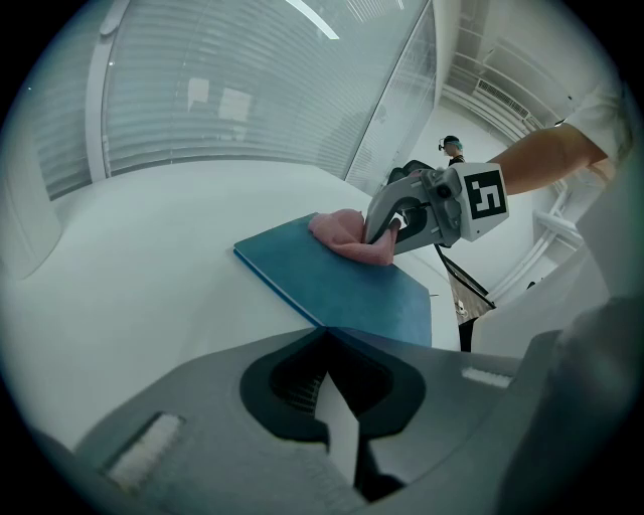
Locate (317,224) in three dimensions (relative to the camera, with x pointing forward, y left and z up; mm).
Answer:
(190, 7, 37)

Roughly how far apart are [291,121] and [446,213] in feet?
1.75

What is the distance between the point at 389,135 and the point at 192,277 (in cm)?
161.6

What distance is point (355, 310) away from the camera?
0.440 feet

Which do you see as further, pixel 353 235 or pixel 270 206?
pixel 270 206

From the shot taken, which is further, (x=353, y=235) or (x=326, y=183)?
(x=326, y=183)

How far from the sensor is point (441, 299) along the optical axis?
219 mm

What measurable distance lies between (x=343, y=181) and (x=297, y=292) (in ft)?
1.93

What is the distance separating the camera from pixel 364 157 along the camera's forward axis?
988 millimetres

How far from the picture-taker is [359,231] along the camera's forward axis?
0.19 metres

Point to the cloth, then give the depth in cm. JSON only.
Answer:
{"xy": [347, 236], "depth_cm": 18.4}

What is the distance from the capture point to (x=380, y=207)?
180mm

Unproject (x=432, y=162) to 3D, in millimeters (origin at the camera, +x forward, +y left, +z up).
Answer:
(2221, -2024, 1714)

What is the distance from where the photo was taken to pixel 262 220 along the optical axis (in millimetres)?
194

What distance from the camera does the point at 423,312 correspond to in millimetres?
166

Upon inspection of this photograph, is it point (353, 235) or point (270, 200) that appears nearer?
point (353, 235)

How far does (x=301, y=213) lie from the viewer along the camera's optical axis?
24.8 centimetres

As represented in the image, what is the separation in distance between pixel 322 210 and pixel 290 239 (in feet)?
0.46

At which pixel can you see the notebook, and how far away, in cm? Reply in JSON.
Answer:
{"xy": [322, 283], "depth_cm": 14.4}
